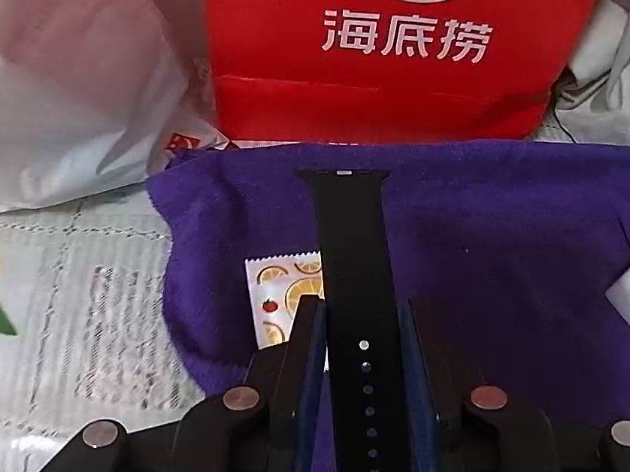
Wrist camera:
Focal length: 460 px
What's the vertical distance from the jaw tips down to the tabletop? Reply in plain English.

The tips are 9.9 centimetres up.

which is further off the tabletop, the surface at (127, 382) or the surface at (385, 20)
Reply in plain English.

The surface at (385, 20) is higher.

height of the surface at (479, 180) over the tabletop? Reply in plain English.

It's 1.8 centimetres up.

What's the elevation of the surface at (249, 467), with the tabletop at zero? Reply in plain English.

It's 13.8 centimetres up.

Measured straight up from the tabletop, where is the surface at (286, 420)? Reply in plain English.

Its height is 13.7 centimetres.

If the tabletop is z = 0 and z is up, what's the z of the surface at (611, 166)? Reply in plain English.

It's 2.8 centimetres up.

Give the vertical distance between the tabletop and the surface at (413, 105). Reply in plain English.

Its height is 4.2 centimetres.

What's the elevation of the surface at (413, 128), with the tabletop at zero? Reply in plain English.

Its height is 2.2 centimetres.

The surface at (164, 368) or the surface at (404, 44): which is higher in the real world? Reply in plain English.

The surface at (404, 44) is higher.

